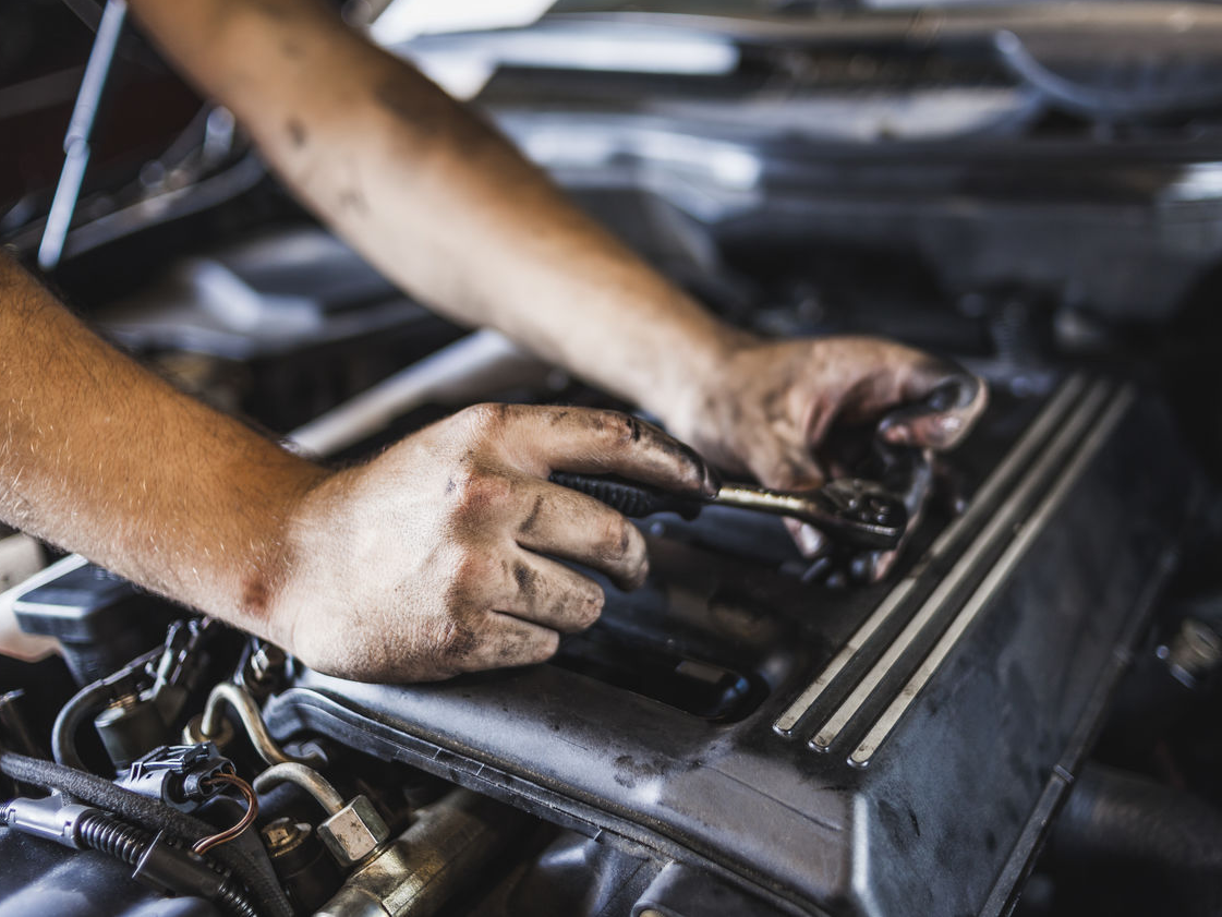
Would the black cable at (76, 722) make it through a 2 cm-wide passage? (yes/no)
Yes.
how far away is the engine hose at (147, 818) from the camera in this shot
44.9 cm or so.
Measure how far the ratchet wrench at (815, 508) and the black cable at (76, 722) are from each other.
Around 28.6 cm.
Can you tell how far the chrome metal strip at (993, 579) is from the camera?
Maybe 55.4 cm.
